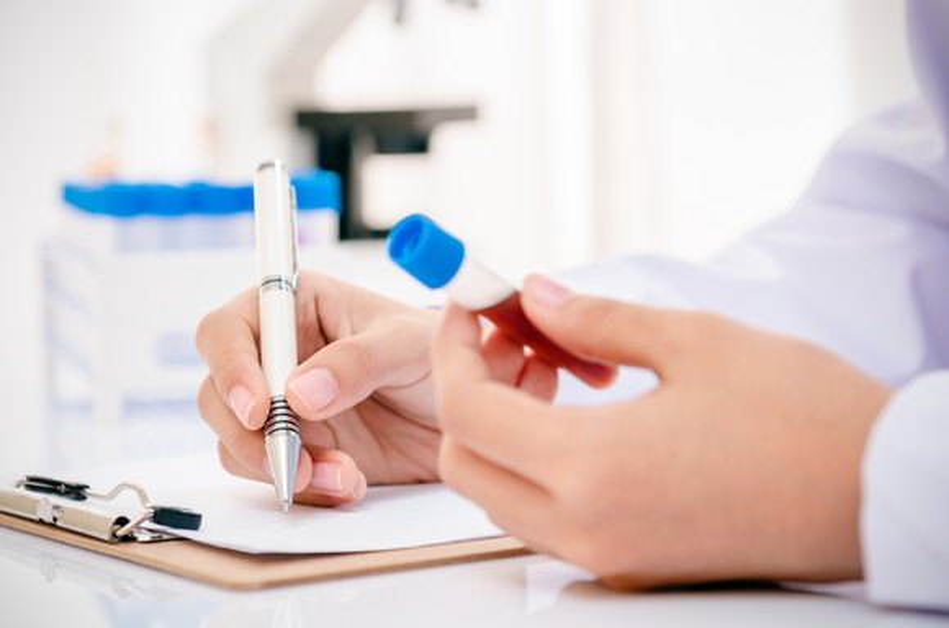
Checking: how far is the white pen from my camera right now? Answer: 65.0cm
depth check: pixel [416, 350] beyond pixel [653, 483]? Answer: yes
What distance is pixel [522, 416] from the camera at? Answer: 49.6cm
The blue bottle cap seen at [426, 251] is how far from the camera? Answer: 50.3cm
